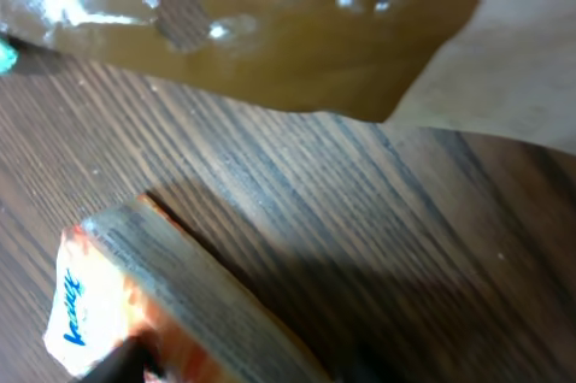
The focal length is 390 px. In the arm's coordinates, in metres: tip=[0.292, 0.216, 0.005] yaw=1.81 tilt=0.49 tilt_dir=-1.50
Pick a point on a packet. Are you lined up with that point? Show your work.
Packet: at (144, 284)
Going straight down, the gripper lands at: (253, 358)
Error right in the image ≈ -0.023 m
Error up in the image ≈ 0.020 m
Image right, in the arm's axes = (cos(yaw), sin(yaw)) = (cos(1.81), sin(1.81)) = (-0.237, 0.972)
Image up, in the arm's axes = (-sin(yaw), cos(yaw)) = (-0.972, -0.237)
Move = error right · image right + error up · image up = -0.023 · (-0.237, 0.972) + 0.020 · (-0.972, -0.237) = (-0.014, -0.027) m
New position = tip + move = (0.292, 0.216) + (-0.014, -0.027) = (0.278, 0.189) m
Length of the move = √((-0.014)² + (-0.027)²) = 0.030 m
Lined up (within 0.02 m)? 0.030 ≥ 0.02, so no
